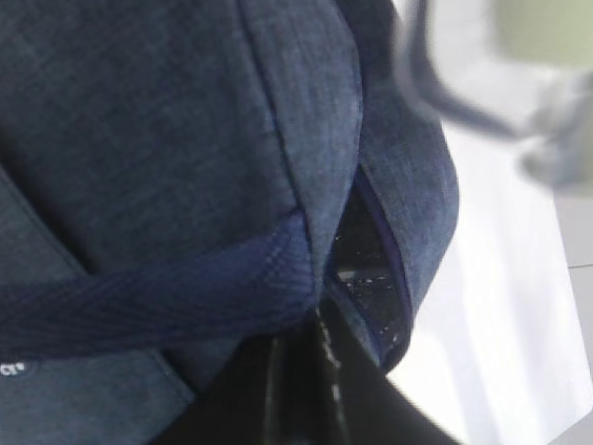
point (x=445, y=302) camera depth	17.6 in
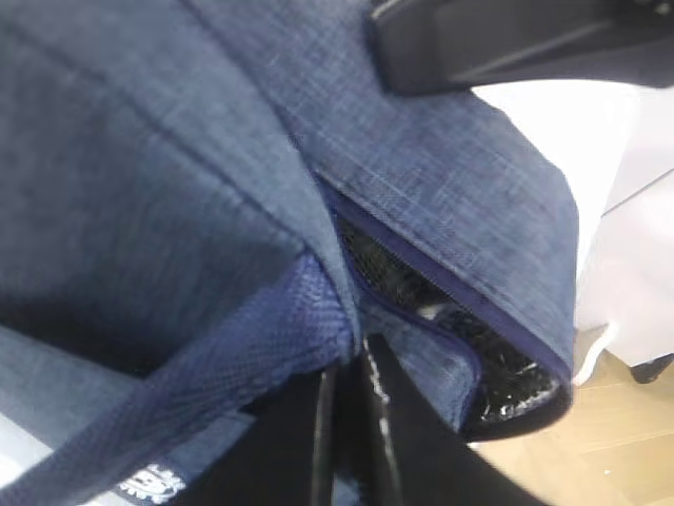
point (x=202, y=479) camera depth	2.8 in
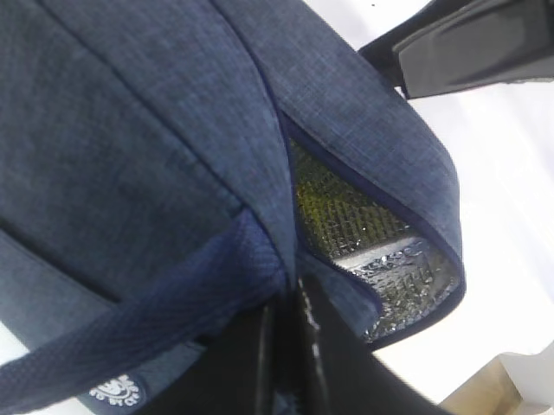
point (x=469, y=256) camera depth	15.4 in
